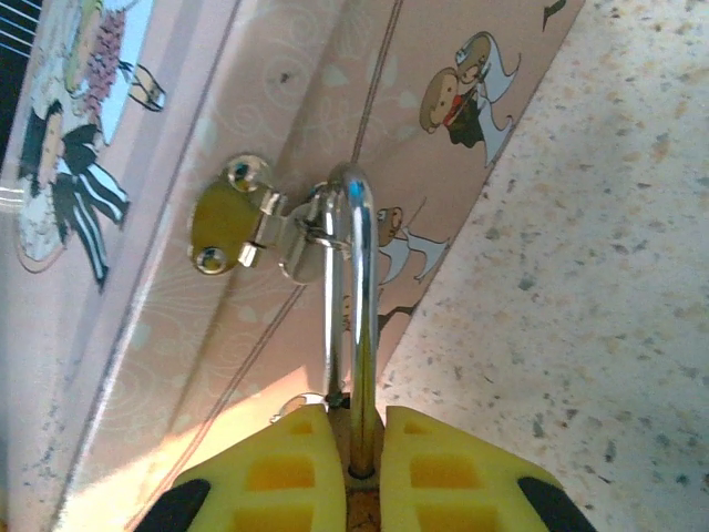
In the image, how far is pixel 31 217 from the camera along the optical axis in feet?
0.464

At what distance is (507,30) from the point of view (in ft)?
0.311

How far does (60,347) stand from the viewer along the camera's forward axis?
10.1cm

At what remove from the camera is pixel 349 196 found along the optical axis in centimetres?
6.8

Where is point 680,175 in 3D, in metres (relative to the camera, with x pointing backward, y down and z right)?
(-0.095, -0.021, 0.072)

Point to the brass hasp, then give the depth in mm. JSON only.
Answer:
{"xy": [238, 227], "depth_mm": 72}

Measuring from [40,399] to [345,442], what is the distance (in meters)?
0.083

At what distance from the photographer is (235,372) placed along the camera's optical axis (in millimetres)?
90

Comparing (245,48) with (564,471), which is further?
(564,471)

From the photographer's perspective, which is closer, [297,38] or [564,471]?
[297,38]

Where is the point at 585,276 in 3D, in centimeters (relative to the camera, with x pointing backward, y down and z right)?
(-10.6, 0.1, 5.6)

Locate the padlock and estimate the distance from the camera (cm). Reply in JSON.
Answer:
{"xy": [357, 288], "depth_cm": 6.8}

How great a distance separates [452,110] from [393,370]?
0.082 metres

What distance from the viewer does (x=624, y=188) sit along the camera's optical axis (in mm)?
102

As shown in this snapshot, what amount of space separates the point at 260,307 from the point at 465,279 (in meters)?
0.066

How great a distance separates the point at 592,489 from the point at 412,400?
0.052 metres

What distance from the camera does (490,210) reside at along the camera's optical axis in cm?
12.5

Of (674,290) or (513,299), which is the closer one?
(674,290)

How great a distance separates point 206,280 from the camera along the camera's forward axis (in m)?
0.074
